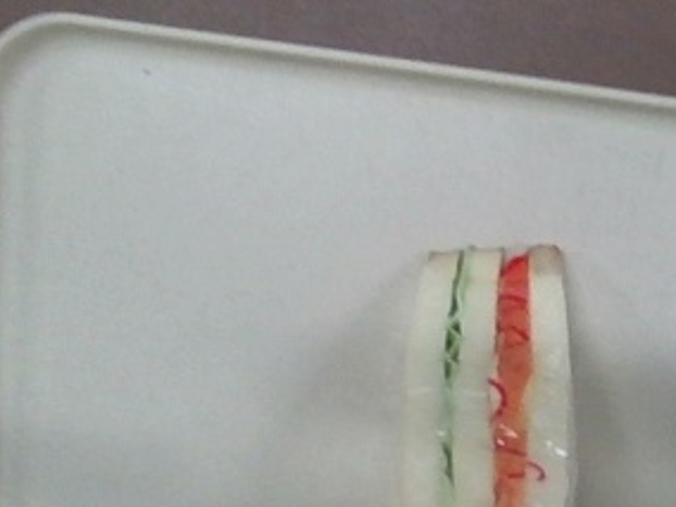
As far as I can tell, the sandwich at (479, 486) is 27.7 centimeters from the camera.
From the lens, the tray at (179, 370) is about 34.1 centimeters away.
From the viewpoint of this photo, pixel (577, 362) is 31.5 centimeters away.
The camera is separated from pixel (36, 44) by 34.0 centimeters.
The estimated depth of pixel (17, 498) from the camera is 35.7 centimeters.
Measured point to point, the sandwich at (479, 486) and the tray at (179, 370) are 12.2 centimeters apart.
From where the picture was taken, pixel (498, 222) is about 31.6 centimeters away.
In camera coordinates, pixel (624, 115) has a depth of 30.6 centimeters.
